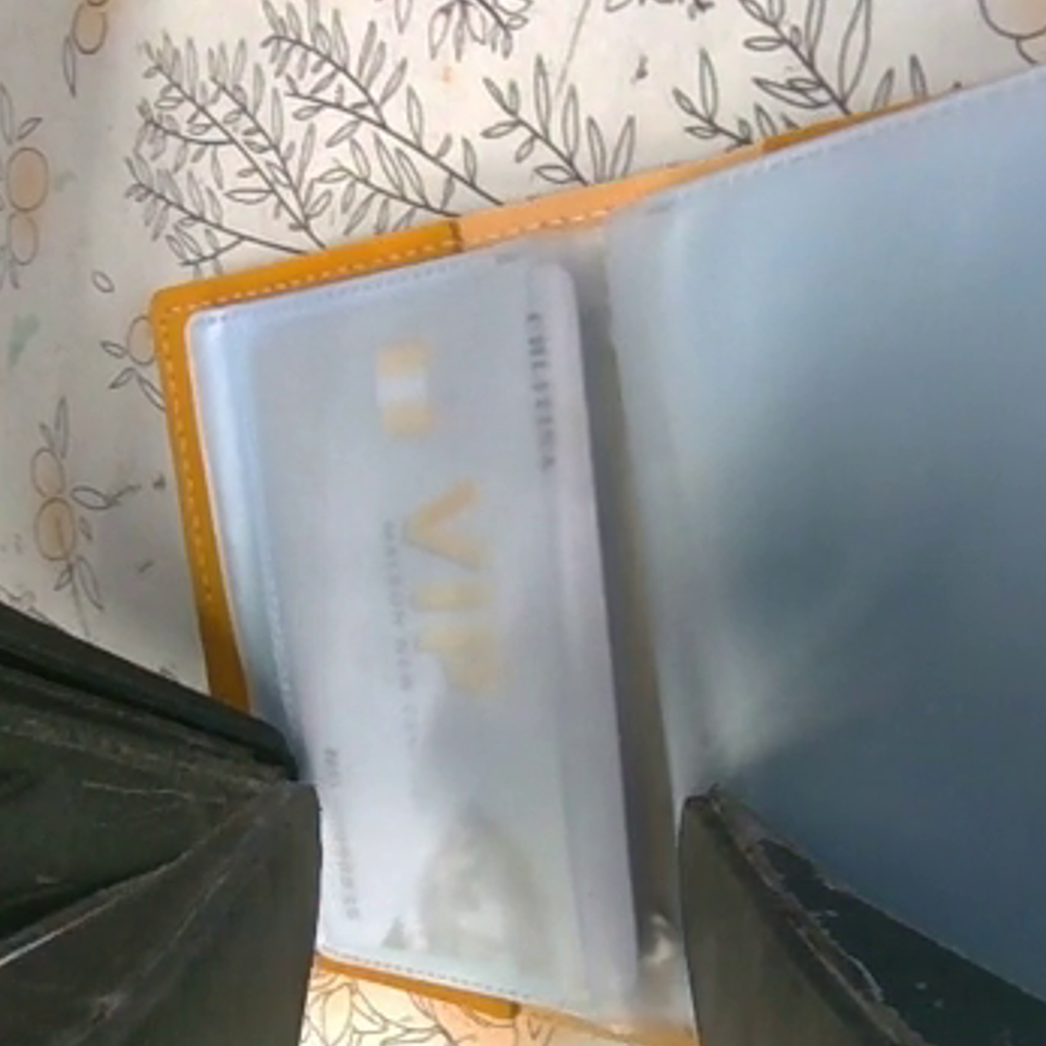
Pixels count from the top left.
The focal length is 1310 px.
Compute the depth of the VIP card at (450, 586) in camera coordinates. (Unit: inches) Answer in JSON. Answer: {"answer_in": 6.5}
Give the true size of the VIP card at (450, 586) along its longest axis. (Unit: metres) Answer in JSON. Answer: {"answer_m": 0.093}
